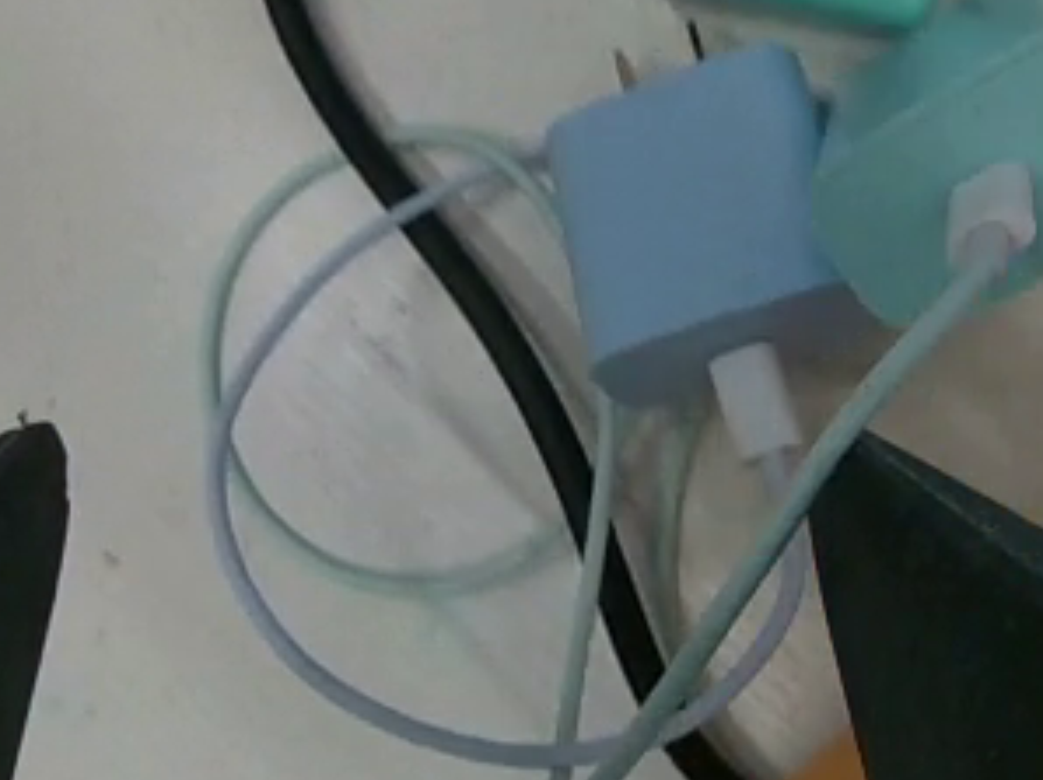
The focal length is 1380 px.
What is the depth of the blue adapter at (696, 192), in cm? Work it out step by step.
True span: about 4.3 cm
Edges: (670, 75), (732, 352)
Span in the image = sqrt((732 - 670)^2 + (352 - 75)^2) = 284 px
Distance from the camera = focal length * true span / span in the image = 1380 * 4.3 / 284 = 20.9 cm
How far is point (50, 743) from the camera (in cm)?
28.1
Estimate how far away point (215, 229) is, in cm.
26.4
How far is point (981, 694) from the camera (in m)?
0.10
